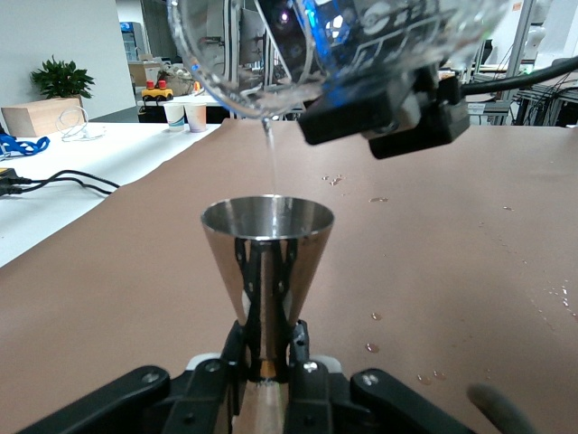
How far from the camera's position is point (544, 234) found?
481 millimetres

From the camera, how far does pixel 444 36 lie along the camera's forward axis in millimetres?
161

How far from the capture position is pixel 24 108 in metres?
1.082

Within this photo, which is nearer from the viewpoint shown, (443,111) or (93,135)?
(443,111)

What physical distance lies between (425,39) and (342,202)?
1.405 ft

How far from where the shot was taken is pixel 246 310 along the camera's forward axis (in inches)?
4.89

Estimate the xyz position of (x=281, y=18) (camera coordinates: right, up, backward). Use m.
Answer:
(-0.005, 0.097, -0.167)

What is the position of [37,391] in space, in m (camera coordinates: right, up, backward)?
(-0.193, -0.130, -0.263)

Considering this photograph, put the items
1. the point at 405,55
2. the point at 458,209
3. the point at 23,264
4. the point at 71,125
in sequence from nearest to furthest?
the point at 405,55, the point at 23,264, the point at 458,209, the point at 71,125

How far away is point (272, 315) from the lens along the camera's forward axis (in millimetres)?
123

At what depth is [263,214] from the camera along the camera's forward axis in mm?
143

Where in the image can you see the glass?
(272, 53)

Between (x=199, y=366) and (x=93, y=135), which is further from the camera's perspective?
(x=93, y=135)

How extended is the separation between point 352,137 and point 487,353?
0.798 m

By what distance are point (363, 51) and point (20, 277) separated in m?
0.441

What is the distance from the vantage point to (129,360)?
0.953 ft

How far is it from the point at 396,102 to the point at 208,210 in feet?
0.344

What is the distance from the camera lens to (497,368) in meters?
0.280
